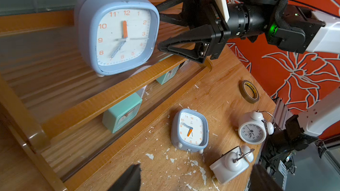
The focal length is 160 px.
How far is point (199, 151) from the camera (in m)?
0.383
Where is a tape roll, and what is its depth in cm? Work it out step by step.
Location: (249, 91)
Endpoints: (242, 80), (254, 102)
Span in pixels = √((254 − 242)² + (102 − 80)²) = 25 px
Physical span ≈ 9.9 cm
Depth = focal length × physical span ÷ span in pixels = 160 × 9.9 ÷ 25 = 63.4 cm
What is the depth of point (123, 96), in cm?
20.8
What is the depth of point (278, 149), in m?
0.565
